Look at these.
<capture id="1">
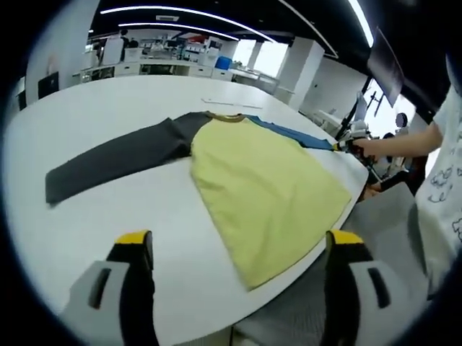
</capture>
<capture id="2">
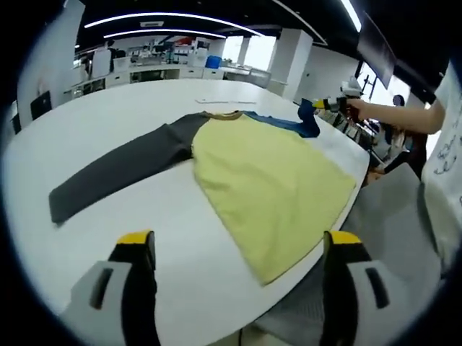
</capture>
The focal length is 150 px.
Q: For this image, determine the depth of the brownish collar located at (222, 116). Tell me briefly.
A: Looks like 43.5 cm.
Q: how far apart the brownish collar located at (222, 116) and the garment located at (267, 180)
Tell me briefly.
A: Roughly 26.3 cm.
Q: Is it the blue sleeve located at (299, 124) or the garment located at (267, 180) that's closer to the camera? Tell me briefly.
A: Should be the garment.
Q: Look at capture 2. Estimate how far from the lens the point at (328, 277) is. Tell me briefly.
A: Looks like 6.7 cm.
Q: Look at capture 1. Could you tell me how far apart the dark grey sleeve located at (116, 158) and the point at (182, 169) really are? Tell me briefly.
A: About 12.6 cm, straight-line.
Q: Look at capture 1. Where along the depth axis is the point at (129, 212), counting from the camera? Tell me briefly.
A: That's 15.4 cm.
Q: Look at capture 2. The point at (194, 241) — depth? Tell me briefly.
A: Estimated at 16.2 cm.
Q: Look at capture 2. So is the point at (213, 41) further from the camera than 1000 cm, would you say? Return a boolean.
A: False
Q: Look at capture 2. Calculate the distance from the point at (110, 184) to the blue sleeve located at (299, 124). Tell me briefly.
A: About 62.5 cm apart.
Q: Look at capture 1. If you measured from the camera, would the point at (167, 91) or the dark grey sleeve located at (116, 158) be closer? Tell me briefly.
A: the dark grey sleeve located at (116, 158)
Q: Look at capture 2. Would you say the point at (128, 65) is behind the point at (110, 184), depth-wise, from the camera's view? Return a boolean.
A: True
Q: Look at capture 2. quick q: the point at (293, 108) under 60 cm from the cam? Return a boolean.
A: False
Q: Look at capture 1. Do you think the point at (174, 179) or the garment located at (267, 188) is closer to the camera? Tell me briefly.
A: That's the point at (174, 179).
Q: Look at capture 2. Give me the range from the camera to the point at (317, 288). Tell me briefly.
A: 13.5 cm.
